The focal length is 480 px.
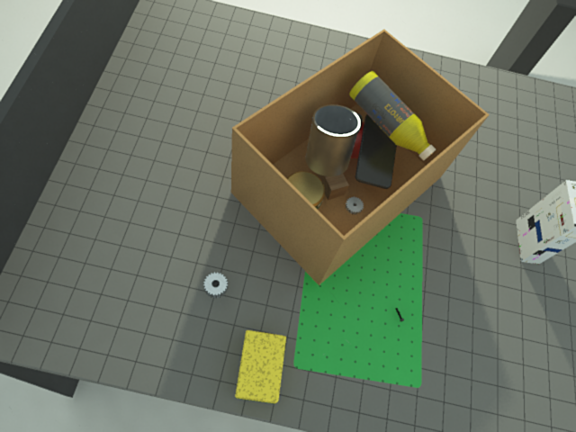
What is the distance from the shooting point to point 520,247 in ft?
3.27

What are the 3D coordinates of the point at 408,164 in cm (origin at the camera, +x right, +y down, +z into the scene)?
(26.5, -11.4, 105.9)

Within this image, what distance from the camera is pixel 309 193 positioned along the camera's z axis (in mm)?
958

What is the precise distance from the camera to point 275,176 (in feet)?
2.52

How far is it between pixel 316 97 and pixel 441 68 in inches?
17.85

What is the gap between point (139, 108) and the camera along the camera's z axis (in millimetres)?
1047

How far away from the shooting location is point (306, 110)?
0.94m

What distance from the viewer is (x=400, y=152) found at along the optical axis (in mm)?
1071

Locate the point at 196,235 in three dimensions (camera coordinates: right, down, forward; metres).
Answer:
(-0.177, 0.038, 0.932)

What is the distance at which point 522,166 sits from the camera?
43.15 inches

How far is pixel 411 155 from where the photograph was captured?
1.07 meters

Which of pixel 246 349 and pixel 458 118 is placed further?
pixel 458 118

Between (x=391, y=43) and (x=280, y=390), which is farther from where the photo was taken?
(x=391, y=43)

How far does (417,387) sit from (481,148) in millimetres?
566

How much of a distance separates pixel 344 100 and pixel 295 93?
0.23 metres

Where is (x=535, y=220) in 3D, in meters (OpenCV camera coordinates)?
(0.493, 0.008, 0.958)

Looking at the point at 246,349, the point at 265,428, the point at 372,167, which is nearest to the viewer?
the point at 246,349

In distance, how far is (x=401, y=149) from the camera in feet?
3.52

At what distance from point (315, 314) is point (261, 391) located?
17.4cm

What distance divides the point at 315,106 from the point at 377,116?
0.13 metres

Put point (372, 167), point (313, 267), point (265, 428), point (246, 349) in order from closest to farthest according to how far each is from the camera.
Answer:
1. point (246, 349)
2. point (313, 267)
3. point (372, 167)
4. point (265, 428)

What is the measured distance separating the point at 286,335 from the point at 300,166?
35.8cm

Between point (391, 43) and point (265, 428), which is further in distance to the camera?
point (265, 428)
